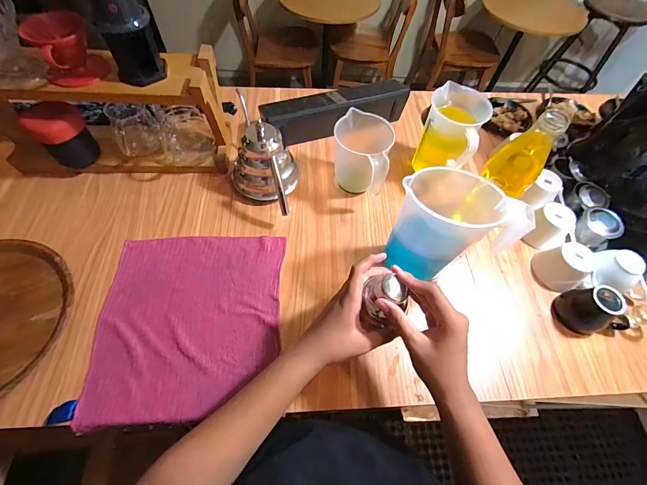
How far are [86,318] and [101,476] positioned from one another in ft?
1.96

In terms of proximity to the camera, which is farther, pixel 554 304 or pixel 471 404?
pixel 554 304

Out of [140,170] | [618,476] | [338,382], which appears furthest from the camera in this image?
[618,476]

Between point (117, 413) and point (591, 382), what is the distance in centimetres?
75.5

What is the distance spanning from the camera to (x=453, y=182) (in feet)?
2.31

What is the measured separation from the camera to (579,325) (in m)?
0.56

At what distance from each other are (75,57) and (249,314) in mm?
504

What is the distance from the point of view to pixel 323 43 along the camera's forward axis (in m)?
1.94

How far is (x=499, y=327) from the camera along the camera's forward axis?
0.56 meters

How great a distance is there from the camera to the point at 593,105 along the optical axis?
91.1 cm

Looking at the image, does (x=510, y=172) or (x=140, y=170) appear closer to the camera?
(x=510, y=172)

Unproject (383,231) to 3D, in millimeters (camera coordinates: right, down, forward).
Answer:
(125, -23, 643)

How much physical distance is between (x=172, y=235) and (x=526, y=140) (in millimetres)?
650

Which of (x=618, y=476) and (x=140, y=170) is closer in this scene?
(x=140, y=170)

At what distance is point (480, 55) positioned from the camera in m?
2.08

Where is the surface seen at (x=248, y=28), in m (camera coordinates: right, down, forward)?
(-0.446, -1.270, 1.824)

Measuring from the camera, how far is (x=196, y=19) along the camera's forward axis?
1.97 metres

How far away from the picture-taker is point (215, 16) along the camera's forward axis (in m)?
1.97

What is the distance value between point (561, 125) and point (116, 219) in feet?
2.59

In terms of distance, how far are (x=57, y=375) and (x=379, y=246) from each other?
580 mm

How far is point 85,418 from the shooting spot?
0.45 meters

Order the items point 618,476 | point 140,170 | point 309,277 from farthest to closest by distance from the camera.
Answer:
point 618,476, point 140,170, point 309,277

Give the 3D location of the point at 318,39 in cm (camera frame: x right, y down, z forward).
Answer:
(-2.8, -126.0, 190.9)
